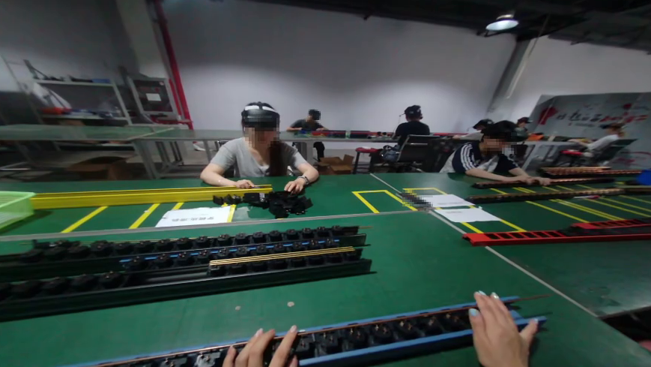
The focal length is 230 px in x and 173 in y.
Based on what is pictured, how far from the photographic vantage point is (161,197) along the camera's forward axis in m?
0.976

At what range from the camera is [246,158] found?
54.80 inches

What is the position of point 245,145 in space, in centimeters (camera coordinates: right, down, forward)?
(-43.9, -26.2, 132.3)

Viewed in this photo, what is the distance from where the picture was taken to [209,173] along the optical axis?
48.74 inches

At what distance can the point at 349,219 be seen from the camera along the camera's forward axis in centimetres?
81.6

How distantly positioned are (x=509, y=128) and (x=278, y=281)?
6.078 feet

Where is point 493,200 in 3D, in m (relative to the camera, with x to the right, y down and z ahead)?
(0.815, 0.114, 1.137)

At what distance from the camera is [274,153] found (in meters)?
1.404

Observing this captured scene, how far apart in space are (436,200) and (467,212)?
153 mm

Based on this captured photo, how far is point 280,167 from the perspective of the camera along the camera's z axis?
1.456 metres

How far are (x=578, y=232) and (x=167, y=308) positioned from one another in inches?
49.91

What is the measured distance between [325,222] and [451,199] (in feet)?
2.278

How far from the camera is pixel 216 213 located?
2.808 feet

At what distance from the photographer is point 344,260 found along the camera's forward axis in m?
0.522

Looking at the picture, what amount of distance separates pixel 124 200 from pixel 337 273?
3.112 ft

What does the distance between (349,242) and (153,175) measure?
4.036 m

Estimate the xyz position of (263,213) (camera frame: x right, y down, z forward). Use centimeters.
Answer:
(-23.8, 15.4, 87.6)

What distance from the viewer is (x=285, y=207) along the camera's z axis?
88.7 centimetres
